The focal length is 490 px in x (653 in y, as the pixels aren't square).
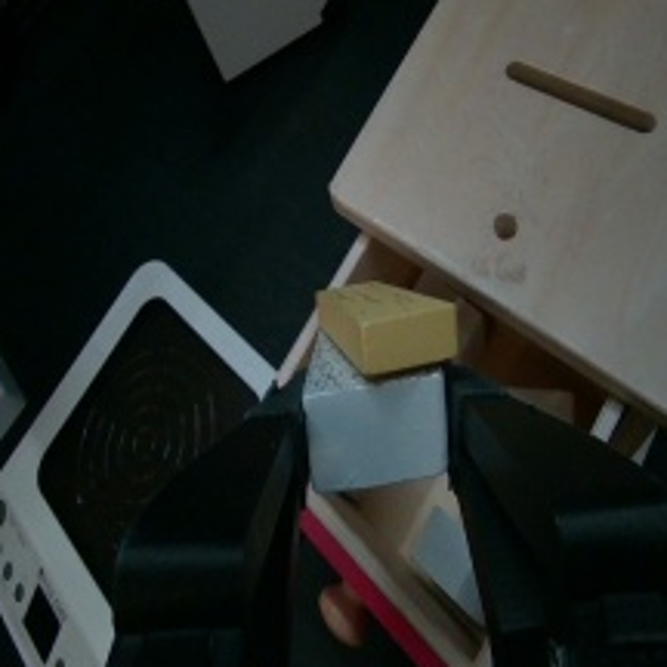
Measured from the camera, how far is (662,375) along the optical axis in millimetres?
104

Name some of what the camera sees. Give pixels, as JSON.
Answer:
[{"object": "egg sushi", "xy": [390, 335]}]

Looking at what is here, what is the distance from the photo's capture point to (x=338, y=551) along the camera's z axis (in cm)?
14.1

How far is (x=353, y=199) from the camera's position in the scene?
0.143m

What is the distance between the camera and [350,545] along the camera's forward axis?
14.0 centimetres

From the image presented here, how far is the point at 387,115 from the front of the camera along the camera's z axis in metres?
0.149

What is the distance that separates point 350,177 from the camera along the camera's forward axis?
0.146 m

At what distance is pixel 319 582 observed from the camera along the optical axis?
198 millimetres

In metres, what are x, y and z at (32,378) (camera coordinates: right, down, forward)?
(-0.164, 0.018, 0.268)

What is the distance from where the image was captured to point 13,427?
0.266 m
